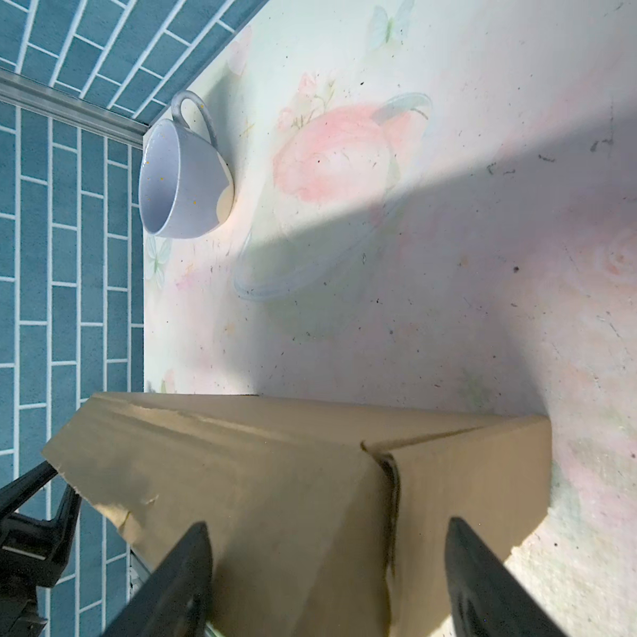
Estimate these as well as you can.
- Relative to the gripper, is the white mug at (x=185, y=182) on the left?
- Yes.
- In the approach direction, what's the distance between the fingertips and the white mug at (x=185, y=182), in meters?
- 0.337m.
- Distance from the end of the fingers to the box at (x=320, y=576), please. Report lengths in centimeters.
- 1.4cm.
